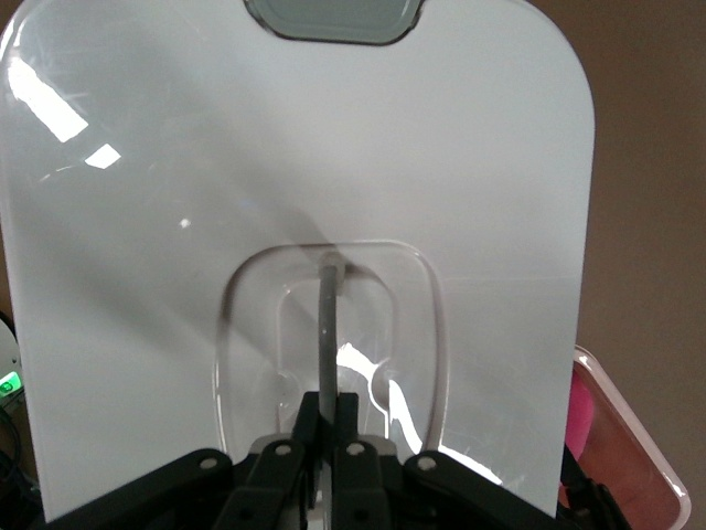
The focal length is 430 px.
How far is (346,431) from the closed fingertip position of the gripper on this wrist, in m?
0.04

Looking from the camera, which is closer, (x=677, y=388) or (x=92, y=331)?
(x=92, y=331)

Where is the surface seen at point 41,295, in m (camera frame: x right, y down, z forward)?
(-0.115, 0.009, 0.154)

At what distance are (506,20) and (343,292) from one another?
123 millimetres

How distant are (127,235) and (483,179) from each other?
0.14m

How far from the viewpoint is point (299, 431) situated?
13.1 cm

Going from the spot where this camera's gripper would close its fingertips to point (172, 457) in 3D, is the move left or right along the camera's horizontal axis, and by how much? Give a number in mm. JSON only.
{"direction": "left", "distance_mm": 66}

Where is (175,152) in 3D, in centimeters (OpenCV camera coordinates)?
(-6.5, -4.2, 15.4)

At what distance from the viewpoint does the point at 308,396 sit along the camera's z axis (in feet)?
0.51

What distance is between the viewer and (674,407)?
0.61 m

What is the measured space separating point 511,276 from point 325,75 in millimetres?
111

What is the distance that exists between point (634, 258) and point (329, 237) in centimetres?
50.6

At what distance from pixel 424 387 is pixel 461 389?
0.02 meters

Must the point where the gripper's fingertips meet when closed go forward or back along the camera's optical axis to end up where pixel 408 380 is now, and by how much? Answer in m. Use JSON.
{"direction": "forward", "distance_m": 0.026}

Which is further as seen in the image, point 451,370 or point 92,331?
point 451,370

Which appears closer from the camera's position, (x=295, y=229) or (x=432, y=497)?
(x=432, y=497)

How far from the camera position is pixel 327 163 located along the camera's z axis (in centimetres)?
16.4

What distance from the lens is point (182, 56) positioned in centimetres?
14.7

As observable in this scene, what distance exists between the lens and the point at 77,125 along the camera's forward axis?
0.14 m

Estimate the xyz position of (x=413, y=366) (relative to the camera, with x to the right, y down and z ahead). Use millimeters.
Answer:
(25, 43, 189)

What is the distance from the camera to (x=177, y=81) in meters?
0.15

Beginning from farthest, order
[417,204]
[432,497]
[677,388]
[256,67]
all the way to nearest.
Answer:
1. [677,388]
2. [417,204]
3. [256,67]
4. [432,497]

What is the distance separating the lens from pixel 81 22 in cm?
14.0

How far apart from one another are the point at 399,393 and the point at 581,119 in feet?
0.45

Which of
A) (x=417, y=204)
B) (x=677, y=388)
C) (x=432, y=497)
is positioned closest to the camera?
(x=432, y=497)

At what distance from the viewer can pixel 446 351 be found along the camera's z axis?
0.624 ft

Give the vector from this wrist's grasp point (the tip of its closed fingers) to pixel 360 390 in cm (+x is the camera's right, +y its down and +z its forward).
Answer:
(1.2, -1.0, 2.2)
